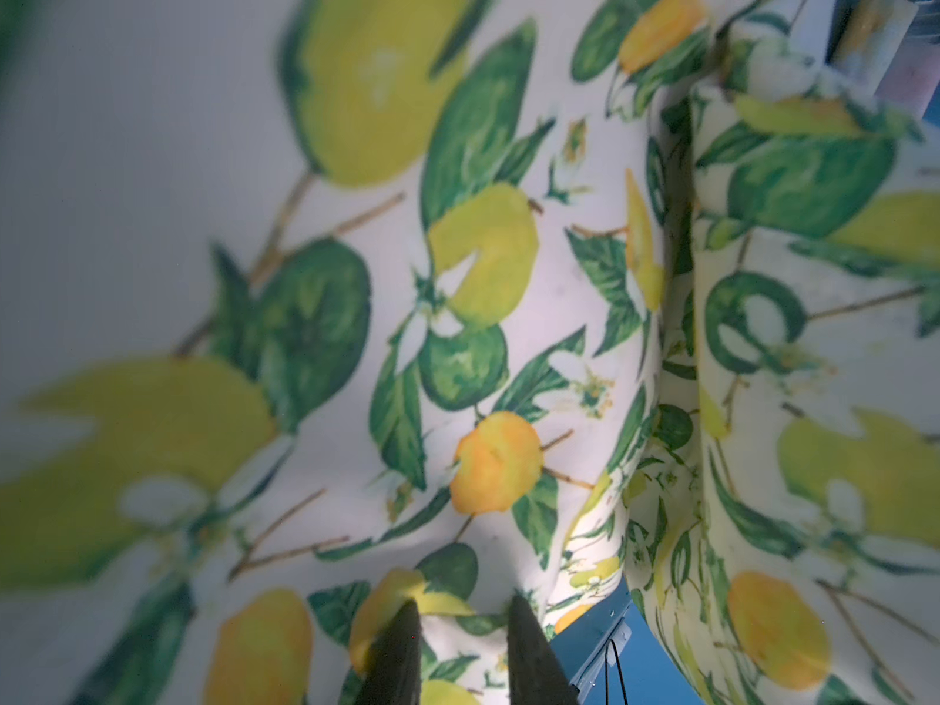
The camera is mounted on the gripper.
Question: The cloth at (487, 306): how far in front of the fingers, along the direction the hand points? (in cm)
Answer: 0.6

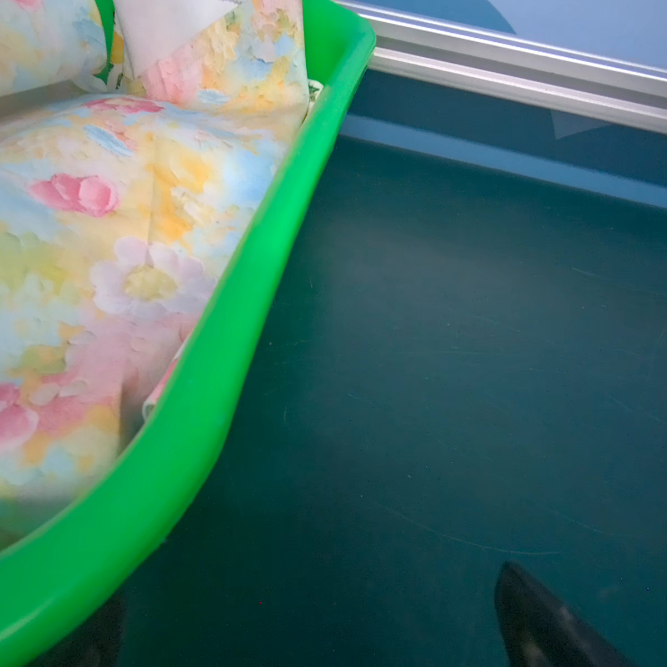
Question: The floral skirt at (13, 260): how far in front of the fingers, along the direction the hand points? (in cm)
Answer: 6.8

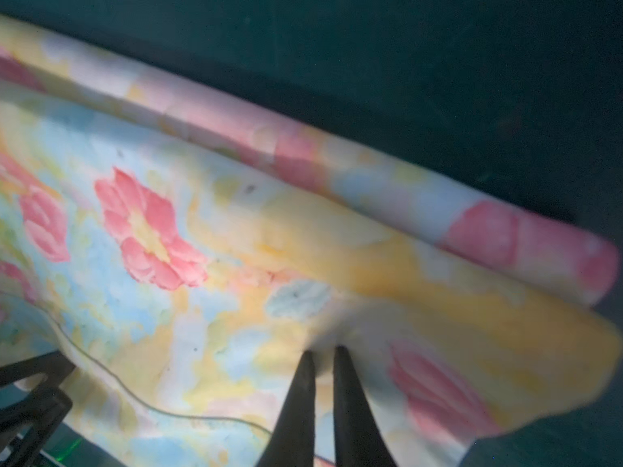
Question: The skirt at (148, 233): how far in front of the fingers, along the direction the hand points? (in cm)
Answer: 2.4

